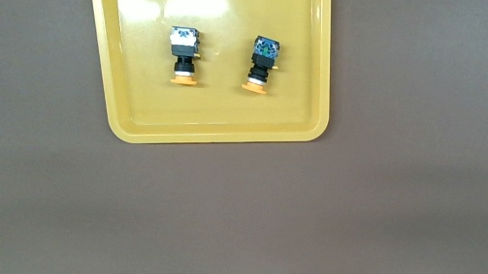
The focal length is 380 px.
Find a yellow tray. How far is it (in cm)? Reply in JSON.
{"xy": [211, 134], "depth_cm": 57.5}
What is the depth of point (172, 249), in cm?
64.8
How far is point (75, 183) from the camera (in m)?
0.622
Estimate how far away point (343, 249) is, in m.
0.641
